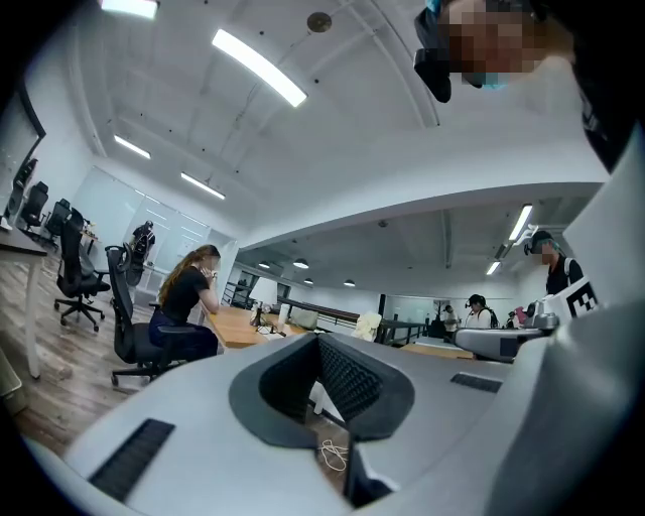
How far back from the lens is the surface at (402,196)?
About 1435 mm from the camera.

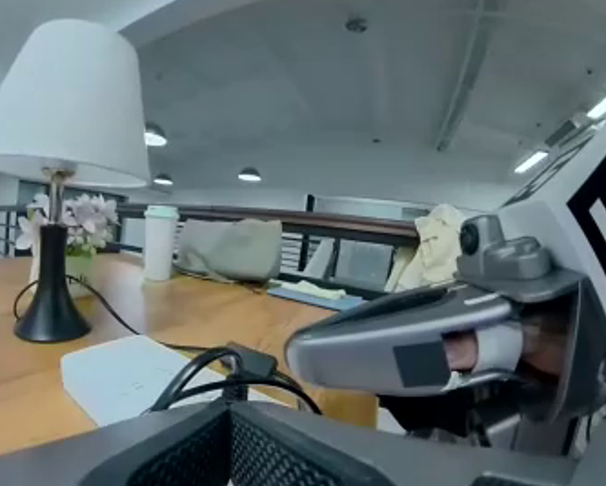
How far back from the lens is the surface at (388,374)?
About 112 mm from the camera.

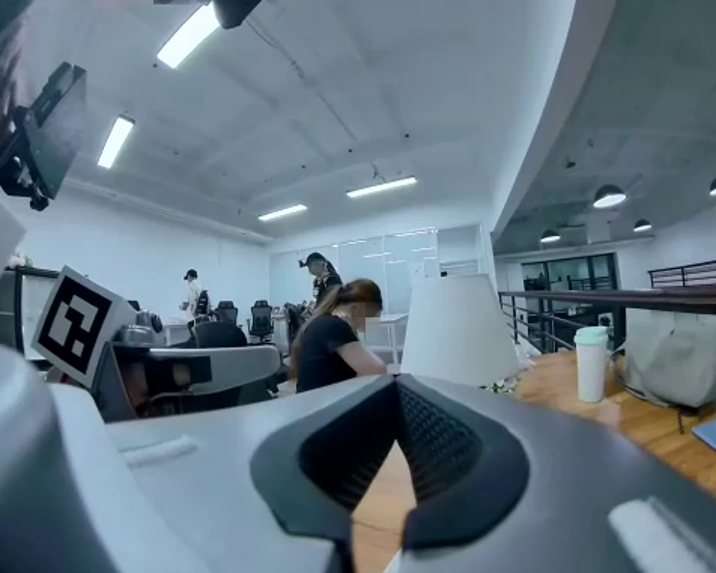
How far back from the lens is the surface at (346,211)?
About 4949 mm from the camera.

